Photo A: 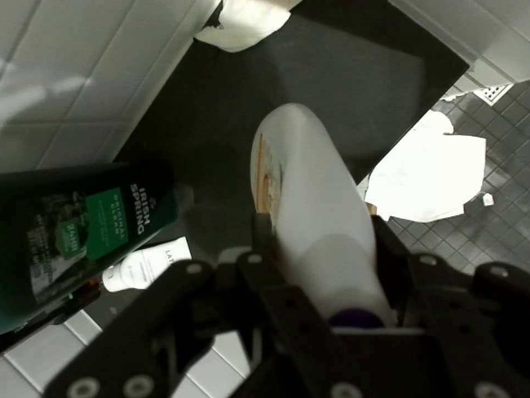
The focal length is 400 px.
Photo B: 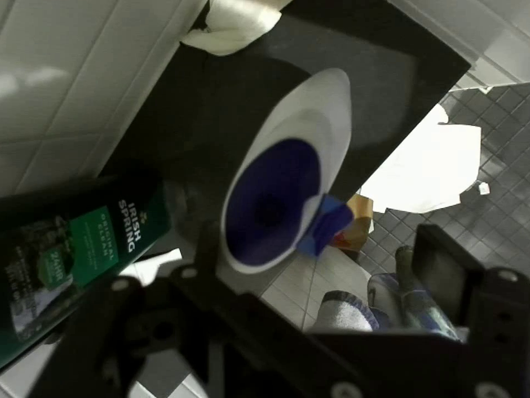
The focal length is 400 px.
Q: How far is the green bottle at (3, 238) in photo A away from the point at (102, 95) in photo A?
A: 16.0 cm
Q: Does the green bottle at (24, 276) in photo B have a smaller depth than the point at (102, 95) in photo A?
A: Yep
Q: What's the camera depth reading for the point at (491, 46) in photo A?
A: 27.0 cm
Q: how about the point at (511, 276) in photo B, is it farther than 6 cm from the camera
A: Yep
